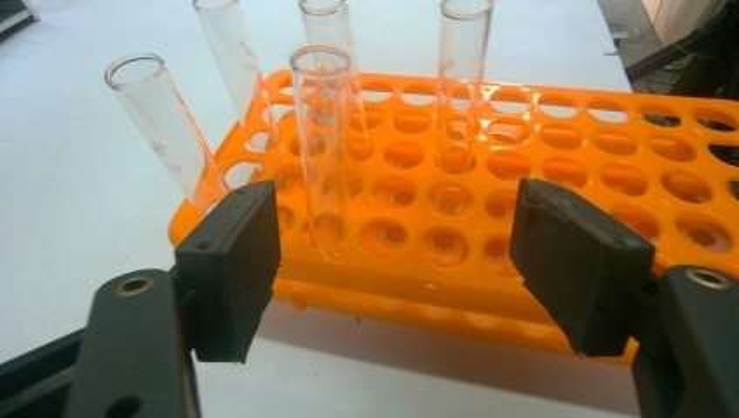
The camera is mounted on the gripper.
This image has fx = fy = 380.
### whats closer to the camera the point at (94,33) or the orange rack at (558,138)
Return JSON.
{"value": "orange rack at (558,138)"}

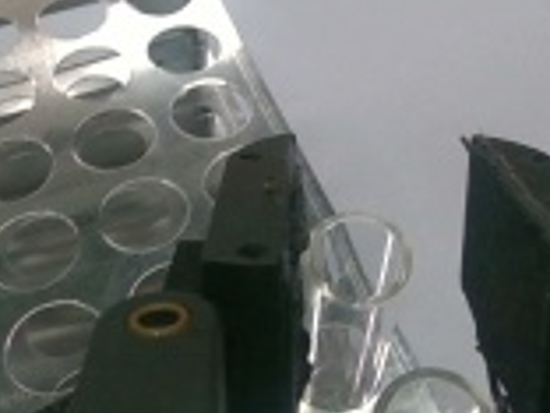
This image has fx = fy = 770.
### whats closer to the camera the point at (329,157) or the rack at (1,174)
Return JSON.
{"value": "rack at (1,174)"}

